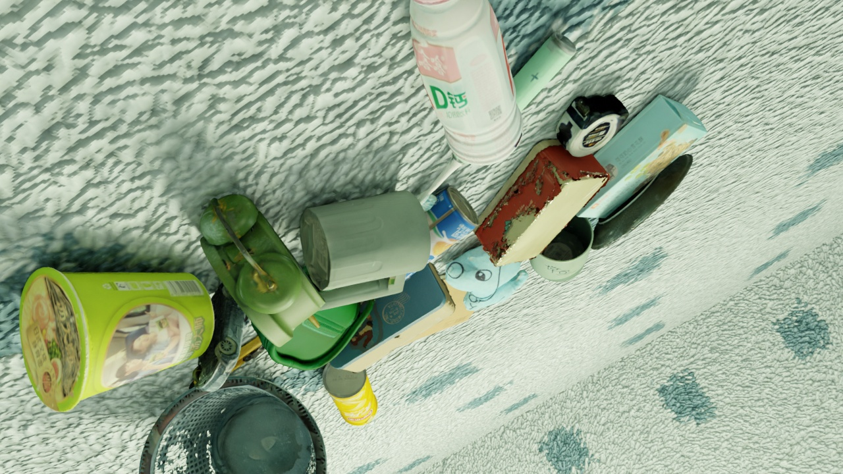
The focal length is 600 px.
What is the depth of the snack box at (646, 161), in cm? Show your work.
Edge pixels: (577, 215), (695, 115)
Physical size across the line of sight ≈ 19.3 cm
Size in pixels = √((695 - 577)² + (215 - 115)²) = 155 px
Distance = focal length × physical size / size in pixels = 600 × 19.3 / 155 = 74.7 cm
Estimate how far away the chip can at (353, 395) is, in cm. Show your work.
Edge pixels: (330, 364), (355, 425)
Physical size across the line of sight ≈ 11.1 cm
Size in pixels = √((355 - 330)² + (425 - 364)²) = 66 px
Distance = focal length × physical size / size in pixels = 600 × 11.1 / 66 = 100.9 cm
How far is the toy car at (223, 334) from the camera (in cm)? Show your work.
Edge pixels: (221, 285), (197, 388)
Physical size across the line of sight ≈ 10.2 cm
Size in pixels = √((221 - 197)² + (388 - 285)²) = 106 px
Distance = focal length × physical size / size in pixels = 600 × 10.2 / 106 = 57.7 cm
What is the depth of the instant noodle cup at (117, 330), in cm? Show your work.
Edge pixels: (19, 329), (214, 329)
Physical size across the line of sight ≈ 16.5 cm
Size in pixels = 214 - 19 = 195 px
Distance = focal length × physical size / size in pixels = 600 × 16.5 / 195 = 50.8 cm
